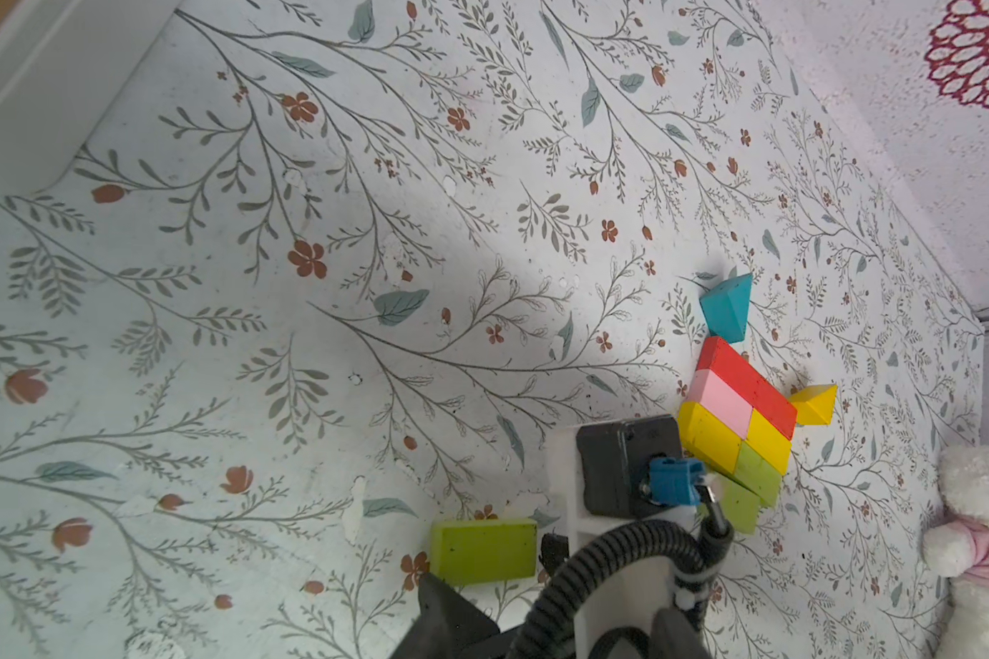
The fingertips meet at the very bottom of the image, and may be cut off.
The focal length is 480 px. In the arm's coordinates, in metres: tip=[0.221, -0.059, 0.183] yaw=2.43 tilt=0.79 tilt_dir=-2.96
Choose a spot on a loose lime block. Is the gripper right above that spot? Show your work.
Loose lime block: pixel (483, 550)
Going straight down, the gripper lands at: (370, 509)
Error right in the picture ≈ 0.057 m
Error up in the picture ≈ -0.025 m
Picture right, in the arm's axes = (cos(yaw), sin(yaw)) = (cos(2.43), sin(2.43)) = (-0.757, 0.653)
Picture up, in the arm's axes = (-sin(yaw), cos(yaw)) = (-0.653, -0.757)
Move = error right · picture right + error up · picture up = 0.057 · (-0.757, 0.653) + (-0.025) · (-0.653, -0.757) = (-0.027, 0.056) m
Target = tip + move = (0.221, -0.059) + (-0.027, 0.056) = (0.194, -0.003) m
Length of the move = √((-0.027)² + 0.056²) = 0.062 m
Lined up (within 0.02 m)? 0.062 ≥ 0.02, so no
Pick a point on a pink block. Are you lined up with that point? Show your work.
Pink block: pixel (735, 420)
Going straight down, the gripper lands at: (370, 509)
Error right in the picture ≈ 0.275 m
Error up in the picture ≈ 0.042 m
Picture right, in the arm's axes = (cos(yaw), sin(yaw)) = (cos(2.43), sin(2.43)) = (-0.757, 0.653)
Picture up, in the arm's axes = (-sin(yaw), cos(yaw)) = (-0.653, -0.757)
Move = error right · picture right + error up · picture up = 0.275 · (-0.757, 0.653) + 0.042 · (-0.653, -0.757) = (-0.236, 0.148) m
Target = tip + move = (0.221, -0.059) + (-0.236, 0.148) = (-0.015, 0.089) m
Length of the move = √((-0.236)² + 0.148²) = 0.279 m
Lined up (within 0.02 m)? 0.279 ≥ 0.02, so no
